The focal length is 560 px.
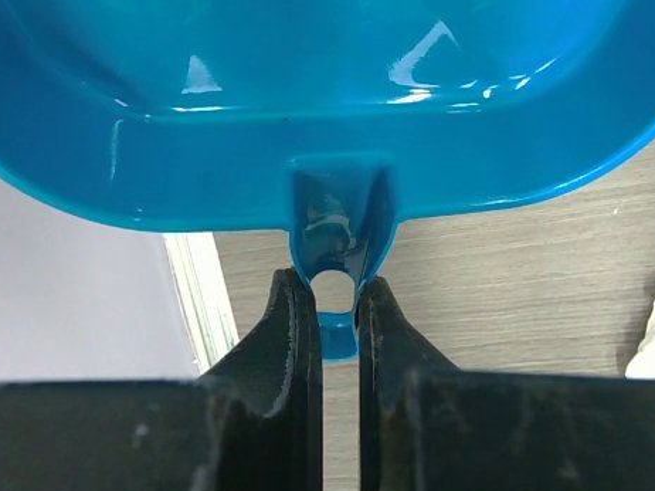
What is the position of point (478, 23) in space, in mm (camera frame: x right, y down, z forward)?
(28, -42, 102)

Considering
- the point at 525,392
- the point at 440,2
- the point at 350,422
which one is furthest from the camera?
the point at 350,422

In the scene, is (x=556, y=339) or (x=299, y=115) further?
(x=556, y=339)

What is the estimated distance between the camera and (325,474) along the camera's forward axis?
1.441 feet

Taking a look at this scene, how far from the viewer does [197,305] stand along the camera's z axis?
426 millimetres

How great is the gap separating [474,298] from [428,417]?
0.35m

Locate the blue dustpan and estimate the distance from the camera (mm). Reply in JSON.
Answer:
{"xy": [323, 31], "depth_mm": 108}

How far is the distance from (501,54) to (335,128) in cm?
3.6

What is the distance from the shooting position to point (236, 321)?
16.60 inches

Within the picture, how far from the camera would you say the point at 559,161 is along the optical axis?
98mm

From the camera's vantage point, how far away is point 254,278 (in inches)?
15.99

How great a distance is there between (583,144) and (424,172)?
2.9 centimetres

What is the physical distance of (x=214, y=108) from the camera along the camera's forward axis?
124 mm

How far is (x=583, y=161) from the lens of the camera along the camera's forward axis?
0.10 meters

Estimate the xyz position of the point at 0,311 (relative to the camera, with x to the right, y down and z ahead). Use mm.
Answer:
(-178, 36, 311)

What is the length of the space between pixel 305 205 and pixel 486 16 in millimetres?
52

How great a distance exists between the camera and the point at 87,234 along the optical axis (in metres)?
0.38

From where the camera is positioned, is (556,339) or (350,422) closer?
(556,339)
